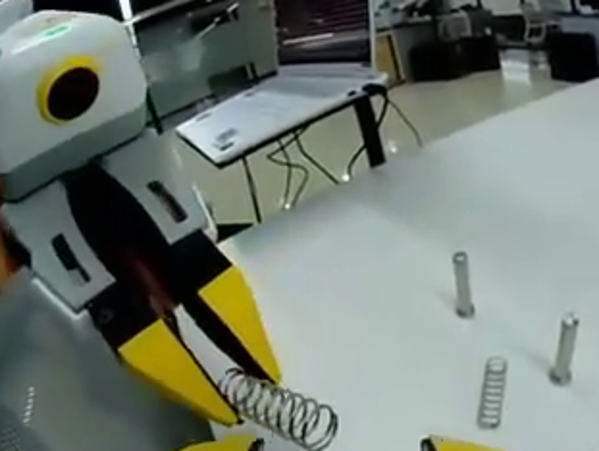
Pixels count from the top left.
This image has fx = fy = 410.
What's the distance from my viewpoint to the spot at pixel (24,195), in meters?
It's roughly 0.144 meters from the lens.

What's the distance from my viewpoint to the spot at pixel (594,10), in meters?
It's roughly 3.391 meters from the lens.

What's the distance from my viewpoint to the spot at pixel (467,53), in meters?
It's roughly 4.437 meters from the lens.

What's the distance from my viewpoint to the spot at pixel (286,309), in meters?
It's roughly 0.400 meters from the lens.

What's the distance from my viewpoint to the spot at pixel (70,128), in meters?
It's roughly 0.141 meters from the lens.

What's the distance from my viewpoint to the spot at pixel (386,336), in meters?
It's roughly 0.324 meters from the lens.

